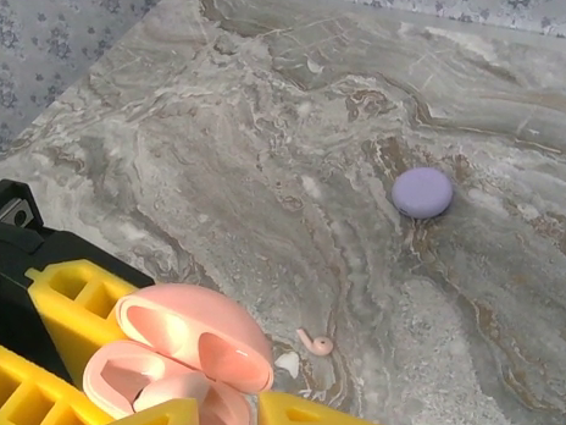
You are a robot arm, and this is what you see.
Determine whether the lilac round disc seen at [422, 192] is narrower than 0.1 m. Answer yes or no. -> Yes.
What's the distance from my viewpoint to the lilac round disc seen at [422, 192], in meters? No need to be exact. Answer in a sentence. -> In camera coordinates, the lilac round disc seen at [422, 192] has a depth of 0.41 m.
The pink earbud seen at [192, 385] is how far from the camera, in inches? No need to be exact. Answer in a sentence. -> Along the camera's viewing axis, the pink earbud seen at [192, 385] is 5 in out.
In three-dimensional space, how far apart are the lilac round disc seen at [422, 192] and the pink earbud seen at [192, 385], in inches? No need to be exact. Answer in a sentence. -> A string stretched from the lilac round disc seen at [422, 192] to the pink earbud seen at [192, 385] would measure 14 in.
